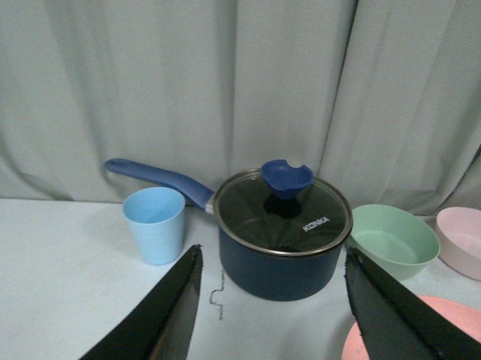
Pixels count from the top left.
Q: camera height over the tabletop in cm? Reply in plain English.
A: The camera is 32.0 centimetres above the tabletop.
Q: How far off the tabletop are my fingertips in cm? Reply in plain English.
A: The fingertips are 24.6 centimetres off the tabletop.
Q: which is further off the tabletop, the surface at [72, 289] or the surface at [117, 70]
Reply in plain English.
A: The one that's higher is the surface at [117, 70].
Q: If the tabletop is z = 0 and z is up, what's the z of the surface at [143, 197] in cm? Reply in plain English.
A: The surface at [143, 197] is 7.5 centimetres above the tabletop.
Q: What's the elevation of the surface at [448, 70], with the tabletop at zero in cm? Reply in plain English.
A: Relative to the tabletop, the height of the surface at [448, 70] is 24.0 centimetres.
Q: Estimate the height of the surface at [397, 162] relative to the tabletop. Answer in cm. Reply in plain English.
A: Relative to the tabletop, the height of the surface at [397, 162] is 10.8 centimetres.
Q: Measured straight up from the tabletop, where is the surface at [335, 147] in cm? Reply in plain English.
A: The surface at [335, 147] is 13.6 centimetres above the tabletop.
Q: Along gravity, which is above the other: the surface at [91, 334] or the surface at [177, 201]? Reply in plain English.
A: The one that's higher is the surface at [177, 201].
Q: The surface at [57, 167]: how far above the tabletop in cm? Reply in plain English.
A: The surface at [57, 167] is 8.2 centimetres above the tabletop.
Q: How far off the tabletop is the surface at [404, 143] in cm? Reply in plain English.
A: The surface at [404, 143] is 14.0 centimetres above the tabletop.
